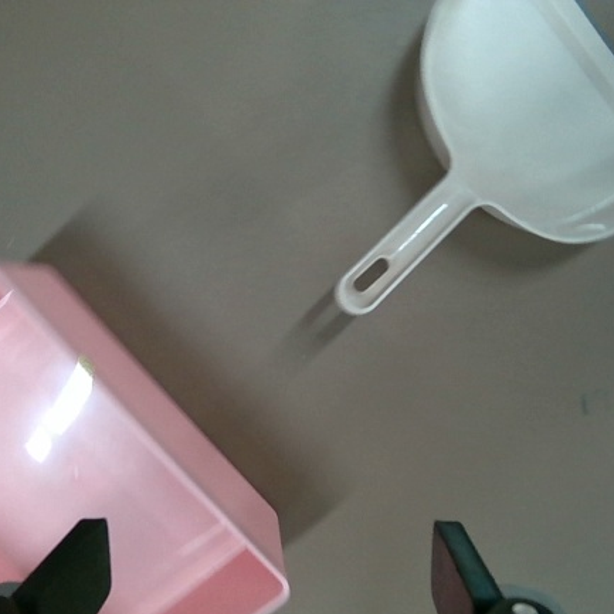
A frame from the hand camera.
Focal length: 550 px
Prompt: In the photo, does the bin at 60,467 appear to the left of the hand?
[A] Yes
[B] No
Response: A

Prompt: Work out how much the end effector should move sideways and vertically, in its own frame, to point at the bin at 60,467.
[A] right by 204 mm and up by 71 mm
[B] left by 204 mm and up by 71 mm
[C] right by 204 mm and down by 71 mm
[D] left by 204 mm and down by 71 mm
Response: D

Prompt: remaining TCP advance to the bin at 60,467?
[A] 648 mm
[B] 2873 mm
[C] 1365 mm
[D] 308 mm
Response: D

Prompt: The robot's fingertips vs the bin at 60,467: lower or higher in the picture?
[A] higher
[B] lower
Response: B

